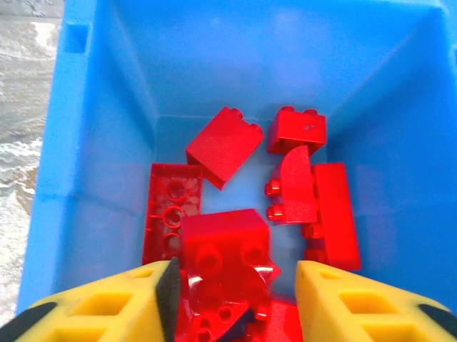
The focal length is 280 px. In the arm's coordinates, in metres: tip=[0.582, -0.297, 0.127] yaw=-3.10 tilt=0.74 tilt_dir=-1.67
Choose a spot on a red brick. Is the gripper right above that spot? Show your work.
Red brick: pixel (223, 246)
Spot straight below the gripper: (229, 272)
Gap right in the image ≈ -0.004 m
Gap up in the image ≈ 0.010 m
Image right, in the arm's axes = (cos(yaw), sin(yaw)) = (cos(-3.10), sin(-3.10)) = (-0.999, -0.042)
Image up, in the arm's axes = (-sin(yaw), cos(yaw)) = (0.042, -0.999)
Move = gap right * image right + gap up * image up = -0.004 * (-0.999, -0.042) + 0.010 * (0.042, -0.999) = (0.004, -0.010) m
Target = tip + move = (0.582, -0.297) + (0.004, -0.010) = (0.586, -0.307) m
Distance to move = sqrt(0.004^2 + (-0.010)^2) = 0.011 m
Lined up (within 0.02 m)? 0.011 < 0.02, so yes
